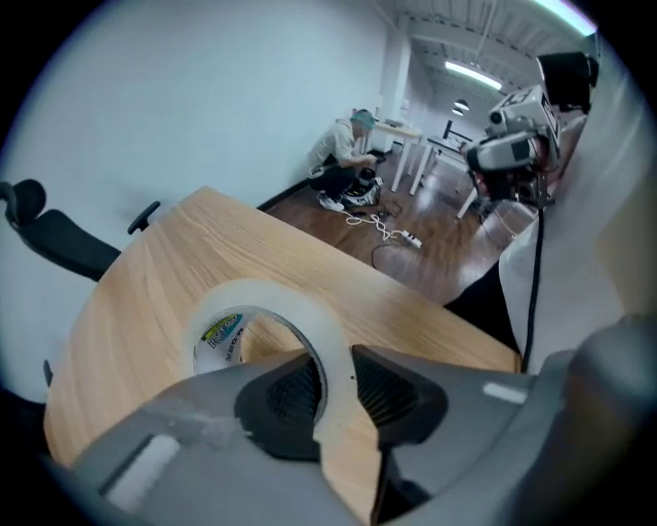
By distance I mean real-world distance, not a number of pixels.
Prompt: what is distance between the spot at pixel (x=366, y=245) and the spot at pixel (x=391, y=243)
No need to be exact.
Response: 9 inches

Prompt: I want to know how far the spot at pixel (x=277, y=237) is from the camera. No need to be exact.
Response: 9 inches

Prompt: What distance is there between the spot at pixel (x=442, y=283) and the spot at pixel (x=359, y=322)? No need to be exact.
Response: 47 inches

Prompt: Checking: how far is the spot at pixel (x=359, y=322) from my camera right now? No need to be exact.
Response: 6 inches

